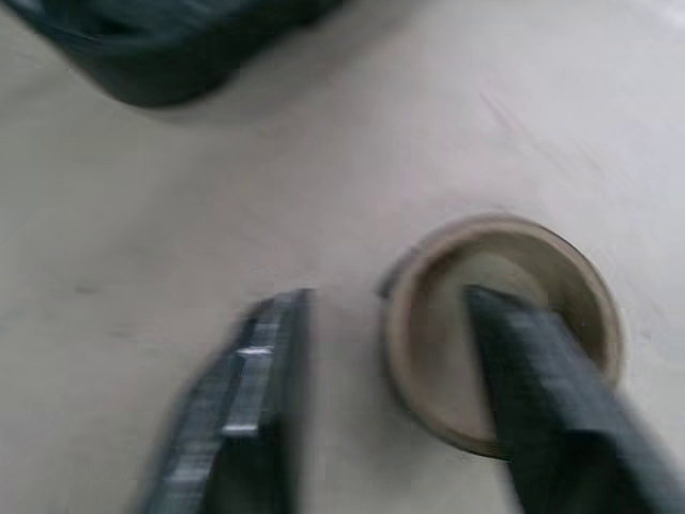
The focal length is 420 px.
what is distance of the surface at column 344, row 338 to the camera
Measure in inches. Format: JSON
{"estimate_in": 4}
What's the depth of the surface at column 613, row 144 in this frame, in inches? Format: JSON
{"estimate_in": 5}
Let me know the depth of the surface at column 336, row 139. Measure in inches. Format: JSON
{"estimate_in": 5}
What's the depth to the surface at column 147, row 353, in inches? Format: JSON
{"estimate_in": 4}
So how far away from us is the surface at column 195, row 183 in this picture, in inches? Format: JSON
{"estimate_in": 4}
